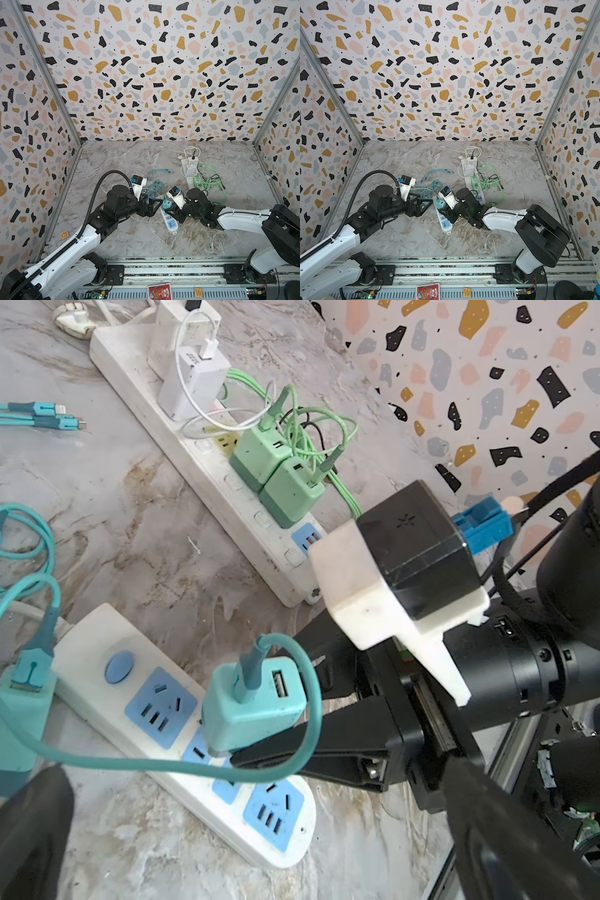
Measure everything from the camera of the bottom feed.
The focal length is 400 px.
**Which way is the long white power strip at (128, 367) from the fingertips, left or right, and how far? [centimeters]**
left by 11.9

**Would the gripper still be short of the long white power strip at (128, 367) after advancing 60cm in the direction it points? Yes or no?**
no

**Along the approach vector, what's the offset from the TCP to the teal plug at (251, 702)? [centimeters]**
6.2

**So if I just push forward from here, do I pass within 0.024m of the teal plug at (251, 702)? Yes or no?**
no

